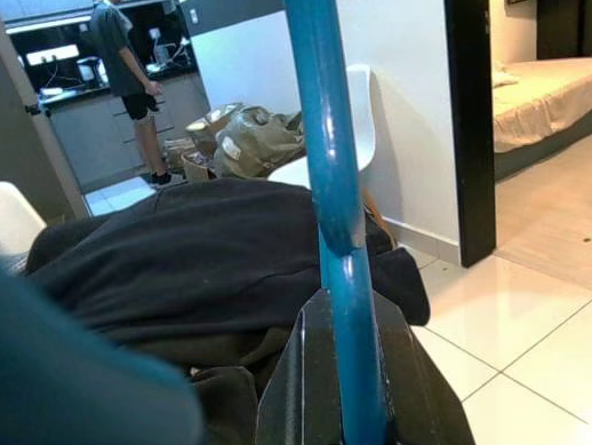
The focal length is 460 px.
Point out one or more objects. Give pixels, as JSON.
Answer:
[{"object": "person", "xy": [124, 70]}]

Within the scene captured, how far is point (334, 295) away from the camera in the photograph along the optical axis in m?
0.07

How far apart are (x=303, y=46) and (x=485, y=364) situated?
4.199 feet

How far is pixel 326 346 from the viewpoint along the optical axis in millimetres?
79

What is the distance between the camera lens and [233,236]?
1.097 feet

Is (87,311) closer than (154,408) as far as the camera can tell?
No

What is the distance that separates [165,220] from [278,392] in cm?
29.3

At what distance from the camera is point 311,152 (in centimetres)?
6.5

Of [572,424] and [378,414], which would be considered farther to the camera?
[572,424]

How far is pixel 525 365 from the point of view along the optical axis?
1.15 metres

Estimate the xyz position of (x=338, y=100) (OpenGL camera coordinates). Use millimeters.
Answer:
(6, 17, -64)

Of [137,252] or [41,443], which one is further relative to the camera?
[137,252]

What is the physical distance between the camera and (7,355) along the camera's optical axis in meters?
0.06

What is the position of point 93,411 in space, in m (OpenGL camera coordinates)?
(-0.028, -0.026, -0.064)

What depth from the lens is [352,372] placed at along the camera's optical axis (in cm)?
6.6

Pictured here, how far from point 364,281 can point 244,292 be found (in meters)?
0.23

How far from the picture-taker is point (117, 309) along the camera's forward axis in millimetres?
290

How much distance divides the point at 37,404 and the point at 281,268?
0.25m
